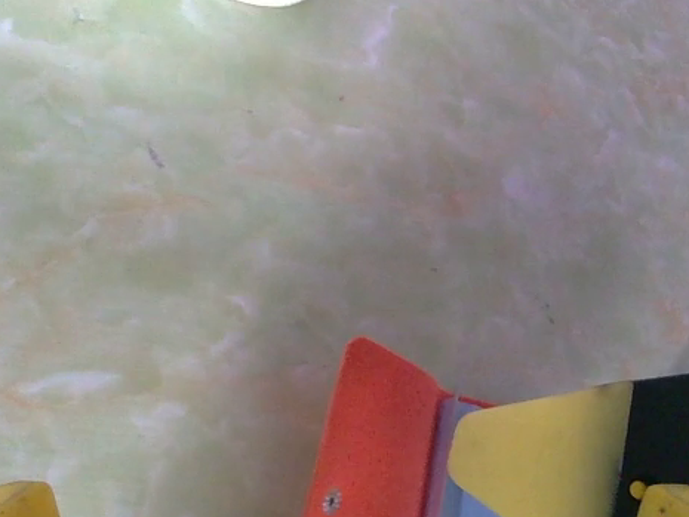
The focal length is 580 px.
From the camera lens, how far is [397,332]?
0.243 metres

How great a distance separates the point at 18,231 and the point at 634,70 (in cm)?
34.8

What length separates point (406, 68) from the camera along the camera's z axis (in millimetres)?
287

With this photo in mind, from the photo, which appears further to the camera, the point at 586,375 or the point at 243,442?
the point at 586,375

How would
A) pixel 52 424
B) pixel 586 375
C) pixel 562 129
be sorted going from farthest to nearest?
pixel 562 129
pixel 586 375
pixel 52 424

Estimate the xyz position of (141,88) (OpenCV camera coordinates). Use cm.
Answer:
(-7.9, -6.6, 22.9)

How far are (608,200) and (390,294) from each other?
0.150 m

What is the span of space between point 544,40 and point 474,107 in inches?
2.97

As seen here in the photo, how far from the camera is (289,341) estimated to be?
0.223 meters

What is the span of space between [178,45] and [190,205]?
0.069 m

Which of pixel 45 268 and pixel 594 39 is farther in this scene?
pixel 594 39

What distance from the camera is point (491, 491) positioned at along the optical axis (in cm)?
11.4

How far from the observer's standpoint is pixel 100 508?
18.0 centimetres

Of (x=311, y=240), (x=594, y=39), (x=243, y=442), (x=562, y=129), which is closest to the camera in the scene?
(x=243, y=442)

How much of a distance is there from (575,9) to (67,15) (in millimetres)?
280

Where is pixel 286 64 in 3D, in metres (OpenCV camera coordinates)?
(-0.025, -0.084, 0.259)

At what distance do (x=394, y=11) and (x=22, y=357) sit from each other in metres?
0.229

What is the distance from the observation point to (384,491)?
18.6cm

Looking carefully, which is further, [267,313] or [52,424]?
[267,313]

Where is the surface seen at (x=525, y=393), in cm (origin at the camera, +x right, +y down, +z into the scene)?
(8.2, 6.1, 26.0)

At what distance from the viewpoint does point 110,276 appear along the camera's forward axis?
20.3 centimetres

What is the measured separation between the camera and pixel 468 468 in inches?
4.75

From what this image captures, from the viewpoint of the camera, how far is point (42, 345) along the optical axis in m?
0.188
